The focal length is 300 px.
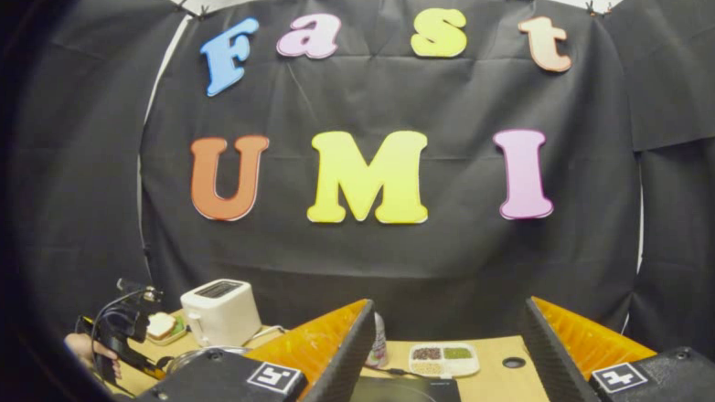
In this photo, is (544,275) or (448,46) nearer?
(544,275)

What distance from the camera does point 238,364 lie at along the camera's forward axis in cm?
8.1

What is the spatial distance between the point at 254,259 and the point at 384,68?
0.825m

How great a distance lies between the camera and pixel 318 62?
3.074 feet

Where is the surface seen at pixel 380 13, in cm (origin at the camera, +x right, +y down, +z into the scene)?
(2.7, -81.4, 91.8)

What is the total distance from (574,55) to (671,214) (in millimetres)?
732

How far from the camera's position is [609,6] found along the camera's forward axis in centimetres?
61.0

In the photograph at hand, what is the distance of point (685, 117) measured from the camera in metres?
0.379

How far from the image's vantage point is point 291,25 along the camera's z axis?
965 millimetres

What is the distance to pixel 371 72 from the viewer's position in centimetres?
90.3

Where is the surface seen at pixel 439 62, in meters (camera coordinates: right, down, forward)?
(0.246, -0.530, 0.859)

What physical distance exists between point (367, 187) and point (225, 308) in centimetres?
56.3

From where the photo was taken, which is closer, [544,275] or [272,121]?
[544,275]

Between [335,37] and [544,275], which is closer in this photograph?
[544,275]

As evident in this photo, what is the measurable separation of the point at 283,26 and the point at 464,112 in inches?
32.98

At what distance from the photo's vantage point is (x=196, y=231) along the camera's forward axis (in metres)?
0.967

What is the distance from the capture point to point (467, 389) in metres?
0.443

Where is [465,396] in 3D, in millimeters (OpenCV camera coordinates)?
(169, 436, 422)

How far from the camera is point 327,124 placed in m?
0.910

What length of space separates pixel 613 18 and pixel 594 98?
1.656ft

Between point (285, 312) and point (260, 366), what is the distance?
918 mm
